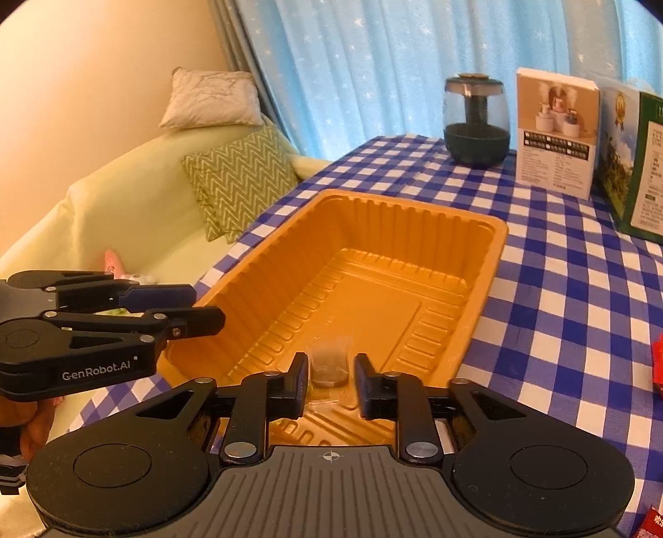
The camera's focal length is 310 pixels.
the spot at (x=409, y=273) camera range = 322 millimeters
distance camera to the spot at (x=424, y=218) = 296 millimeters
distance between the spot at (x=409, y=273) and the spot at (x=424, y=218) = 61 millimeters
lens-to-spot at (x=567, y=319) distance = 229 millimeters
distance from camera to the spot at (x=78, y=255) = 917 millimeters
camera-to-spot at (x=378, y=220) distance = 329 millimeters
nearer of the spot at (x=248, y=52) and the spot at (x=130, y=414) = the spot at (x=130, y=414)
